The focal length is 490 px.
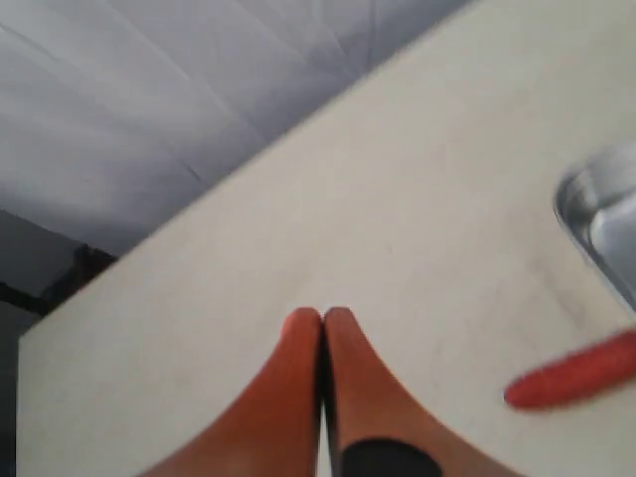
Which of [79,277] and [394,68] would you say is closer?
[394,68]

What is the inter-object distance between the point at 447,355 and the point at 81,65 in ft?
1.641

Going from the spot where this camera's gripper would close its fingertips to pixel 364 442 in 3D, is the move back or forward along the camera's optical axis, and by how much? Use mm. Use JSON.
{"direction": "back", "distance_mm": 55}

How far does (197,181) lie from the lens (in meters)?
0.765

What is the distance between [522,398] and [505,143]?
24.9cm

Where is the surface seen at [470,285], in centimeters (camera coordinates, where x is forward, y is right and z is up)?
(40.6, 12.7, -5.7)

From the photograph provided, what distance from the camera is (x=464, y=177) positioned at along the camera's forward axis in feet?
1.551

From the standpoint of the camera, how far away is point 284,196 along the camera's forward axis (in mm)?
588

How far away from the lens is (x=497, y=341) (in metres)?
0.371

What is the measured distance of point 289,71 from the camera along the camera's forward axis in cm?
68.3

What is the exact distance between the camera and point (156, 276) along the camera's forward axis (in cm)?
62.5

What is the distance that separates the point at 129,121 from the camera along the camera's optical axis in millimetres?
642

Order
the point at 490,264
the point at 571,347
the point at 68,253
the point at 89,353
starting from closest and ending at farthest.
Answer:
the point at 571,347
the point at 490,264
the point at 89,353
the point at 68,253

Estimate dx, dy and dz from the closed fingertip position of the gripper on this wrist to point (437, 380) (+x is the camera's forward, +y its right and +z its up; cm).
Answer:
(25.9, 9.1, -9.4)

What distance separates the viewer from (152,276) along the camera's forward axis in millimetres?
629

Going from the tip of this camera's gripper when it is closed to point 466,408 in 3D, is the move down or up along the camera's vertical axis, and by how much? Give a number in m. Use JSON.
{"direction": "down", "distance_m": 0.108}

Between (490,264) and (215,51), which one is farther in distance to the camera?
(215,51)

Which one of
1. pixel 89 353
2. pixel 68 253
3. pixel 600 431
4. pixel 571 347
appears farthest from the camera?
pixel 68 253

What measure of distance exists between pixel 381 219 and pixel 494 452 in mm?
231

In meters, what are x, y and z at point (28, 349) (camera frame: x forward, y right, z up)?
(0.684, -0.400, -0.184)

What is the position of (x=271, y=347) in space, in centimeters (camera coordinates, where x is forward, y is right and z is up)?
(47.6, -4.4, -12.7)

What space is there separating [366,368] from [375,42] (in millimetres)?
684

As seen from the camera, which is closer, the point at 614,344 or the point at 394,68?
the point at 614,344

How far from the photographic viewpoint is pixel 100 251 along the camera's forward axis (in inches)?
31.31

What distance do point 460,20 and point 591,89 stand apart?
0.702ft

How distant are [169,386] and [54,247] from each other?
372 millimetres

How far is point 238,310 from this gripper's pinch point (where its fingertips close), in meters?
0.419
